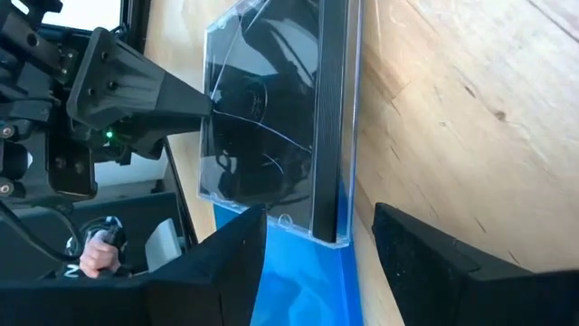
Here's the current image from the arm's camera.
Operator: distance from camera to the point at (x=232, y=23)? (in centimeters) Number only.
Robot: 18
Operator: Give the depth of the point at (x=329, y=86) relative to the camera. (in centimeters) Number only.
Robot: 12
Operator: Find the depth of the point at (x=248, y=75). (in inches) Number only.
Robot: 6
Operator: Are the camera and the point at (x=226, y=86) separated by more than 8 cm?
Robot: Yes
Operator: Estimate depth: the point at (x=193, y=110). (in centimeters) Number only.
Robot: 20
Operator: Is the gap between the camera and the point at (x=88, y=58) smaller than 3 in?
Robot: No
